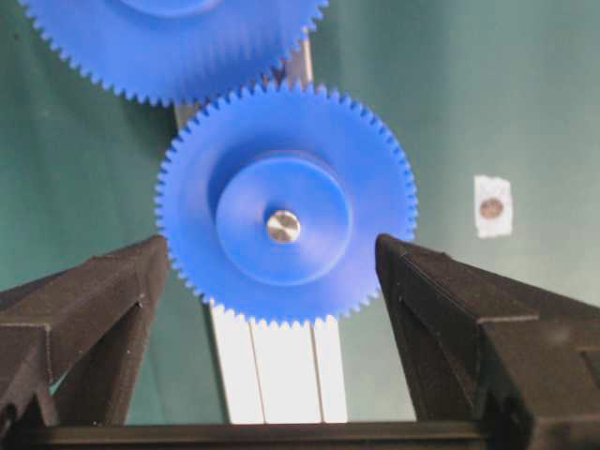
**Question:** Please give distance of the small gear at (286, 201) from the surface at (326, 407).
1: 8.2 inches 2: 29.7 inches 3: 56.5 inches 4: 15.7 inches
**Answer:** 1: 8.2 inches

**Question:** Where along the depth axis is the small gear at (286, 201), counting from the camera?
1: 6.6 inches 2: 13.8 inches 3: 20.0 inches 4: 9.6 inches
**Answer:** 1: 6.6 inches

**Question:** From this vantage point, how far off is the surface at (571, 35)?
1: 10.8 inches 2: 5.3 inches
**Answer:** 1: 10.8 inches

